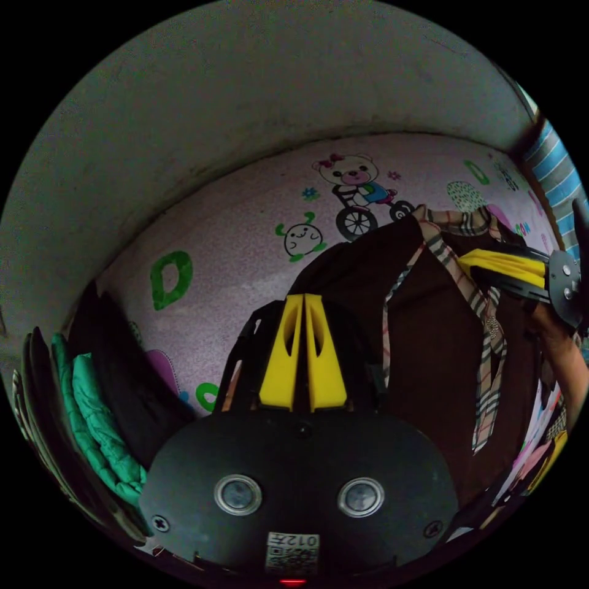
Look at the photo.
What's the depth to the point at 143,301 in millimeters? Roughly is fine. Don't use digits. two hundred forty-eight millimetres
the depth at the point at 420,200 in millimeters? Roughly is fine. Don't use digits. two hundred twenty-three millimetres
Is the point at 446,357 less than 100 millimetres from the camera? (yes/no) no
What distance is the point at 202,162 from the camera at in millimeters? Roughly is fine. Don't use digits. two hundred thirty-two millimetres
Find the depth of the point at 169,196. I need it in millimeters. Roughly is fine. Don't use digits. two hundred sixty-two millimetres
